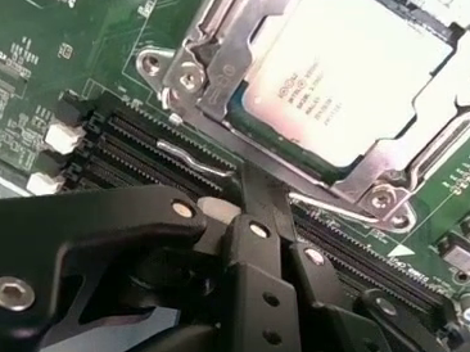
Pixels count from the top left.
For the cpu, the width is 1.8 inches.
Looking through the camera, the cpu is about 5.5 inches away.
